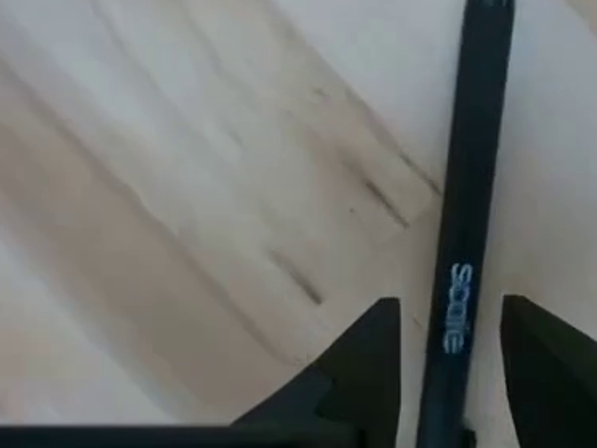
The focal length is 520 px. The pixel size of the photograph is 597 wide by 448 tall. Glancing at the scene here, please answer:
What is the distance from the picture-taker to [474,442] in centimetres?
11.6

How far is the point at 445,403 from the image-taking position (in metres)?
0.112

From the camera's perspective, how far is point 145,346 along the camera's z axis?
135 mm

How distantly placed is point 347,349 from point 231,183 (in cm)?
5.7

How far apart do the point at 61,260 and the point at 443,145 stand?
9.5 centimetres

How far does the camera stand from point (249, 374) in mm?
130

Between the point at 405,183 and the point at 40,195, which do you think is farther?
the point at 40,195

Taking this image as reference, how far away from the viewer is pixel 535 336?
0.075 meters

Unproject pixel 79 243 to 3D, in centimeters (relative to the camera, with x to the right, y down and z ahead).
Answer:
(-5.1, 0.5, 13.4)

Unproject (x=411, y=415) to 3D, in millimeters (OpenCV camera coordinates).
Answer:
(27, 45, 120)

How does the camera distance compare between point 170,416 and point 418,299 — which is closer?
point 418,299

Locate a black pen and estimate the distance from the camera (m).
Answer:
[467, 167], 0.104 m

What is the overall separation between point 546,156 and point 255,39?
0.067 m

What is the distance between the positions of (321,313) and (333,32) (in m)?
0.062

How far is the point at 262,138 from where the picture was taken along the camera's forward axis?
11.8 centimetres

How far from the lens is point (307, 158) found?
4.59 inches

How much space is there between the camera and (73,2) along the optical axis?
0.124 metres

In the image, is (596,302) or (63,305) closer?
(596,302)
